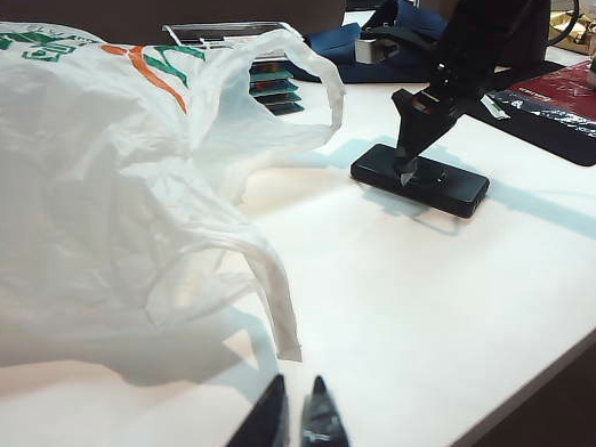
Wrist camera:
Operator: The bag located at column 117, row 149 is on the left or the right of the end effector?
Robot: Left.
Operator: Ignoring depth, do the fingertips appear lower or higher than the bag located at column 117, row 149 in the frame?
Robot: Lower.
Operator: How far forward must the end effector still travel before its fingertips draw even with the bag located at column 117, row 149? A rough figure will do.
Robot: 21 cm.
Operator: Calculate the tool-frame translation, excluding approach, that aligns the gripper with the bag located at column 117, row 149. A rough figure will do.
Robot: Left: 13 cm, down: 5 cm.
